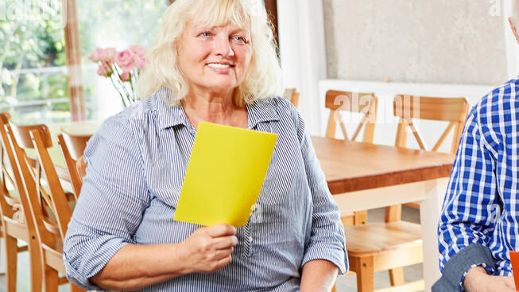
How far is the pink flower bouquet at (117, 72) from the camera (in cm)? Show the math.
Endpoints: (124, 49), (124, 107)
Actual span ≈ 23.0 cm
Span in the image = 107 − 49 = 58 px
Focal length ≈ 890 px
Depth = focal length × actual span ÷ span in the image = 890 × 23.0 ÷ 58 = 352.9 cm
